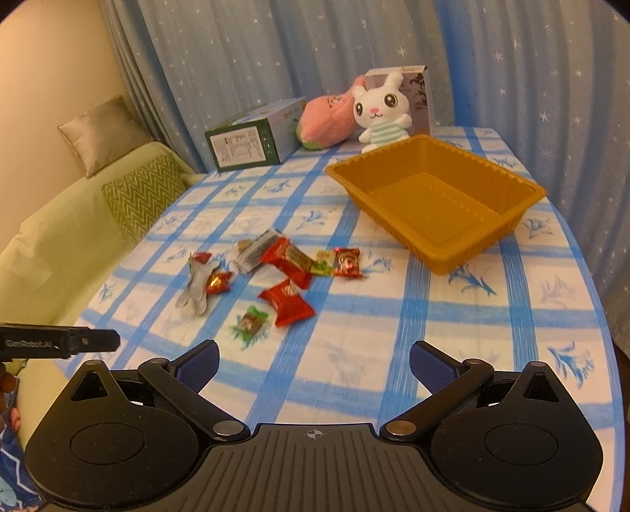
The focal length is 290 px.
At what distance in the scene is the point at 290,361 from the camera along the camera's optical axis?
288 millimetres

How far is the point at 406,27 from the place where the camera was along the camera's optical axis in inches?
20.87

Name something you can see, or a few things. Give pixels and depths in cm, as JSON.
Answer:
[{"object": "orange plastic tray", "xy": [437, 196], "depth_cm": 43.4}, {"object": "red foil candy", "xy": [218, 281], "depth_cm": 38.4}, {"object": "red packet", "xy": [287, 303], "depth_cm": 32.3}, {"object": "small green-wrapped candy", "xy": [250, 323], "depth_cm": 32.4}]

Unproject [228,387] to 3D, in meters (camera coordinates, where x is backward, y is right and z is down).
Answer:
(-0.279, -0.088, 0.118)

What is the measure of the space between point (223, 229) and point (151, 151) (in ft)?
3.858

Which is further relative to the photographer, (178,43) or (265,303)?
(178,43)

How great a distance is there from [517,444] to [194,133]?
5.381ft

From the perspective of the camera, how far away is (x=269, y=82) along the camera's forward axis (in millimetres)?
893

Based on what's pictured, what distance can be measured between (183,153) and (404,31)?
1317 mm

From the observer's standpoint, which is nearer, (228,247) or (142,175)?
(228,247)

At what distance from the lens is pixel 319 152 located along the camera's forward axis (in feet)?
2.285

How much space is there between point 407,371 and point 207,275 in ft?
0.976

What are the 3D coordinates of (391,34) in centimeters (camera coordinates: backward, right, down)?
(-56.5, 20.2, -62.5)

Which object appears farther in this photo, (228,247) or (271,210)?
(271,210)

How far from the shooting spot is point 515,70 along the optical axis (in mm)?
481

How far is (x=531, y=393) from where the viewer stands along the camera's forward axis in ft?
0.221

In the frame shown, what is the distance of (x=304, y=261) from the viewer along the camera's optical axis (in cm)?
36.5

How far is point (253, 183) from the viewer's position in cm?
63.5
